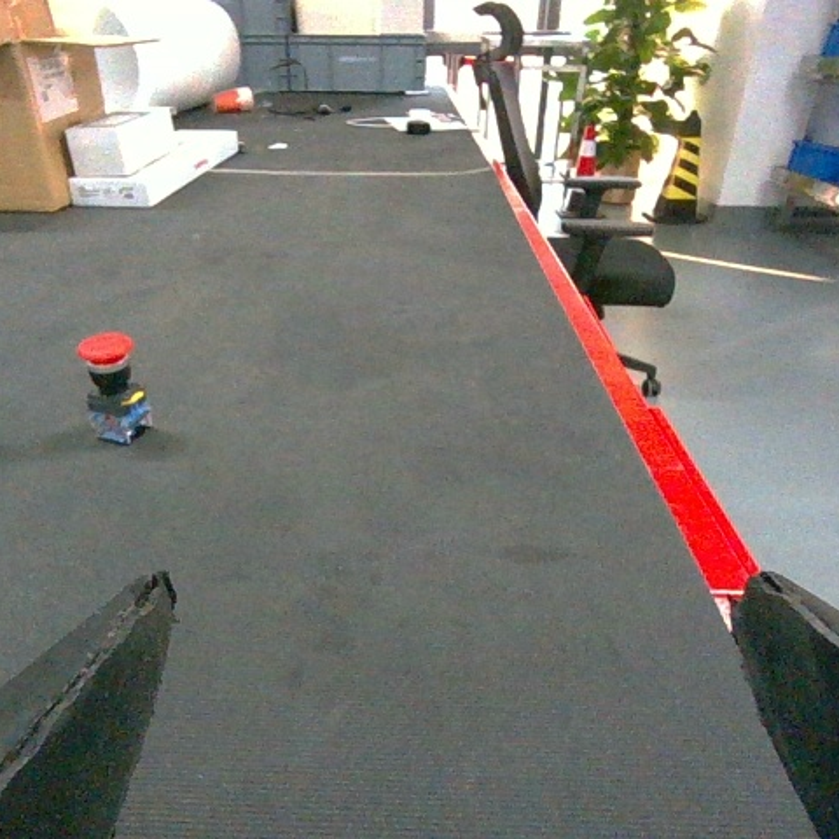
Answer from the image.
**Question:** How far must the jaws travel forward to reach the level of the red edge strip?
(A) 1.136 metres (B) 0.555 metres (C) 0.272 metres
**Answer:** (C) 0.272 metres

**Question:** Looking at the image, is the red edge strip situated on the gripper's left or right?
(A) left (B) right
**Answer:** (B) right

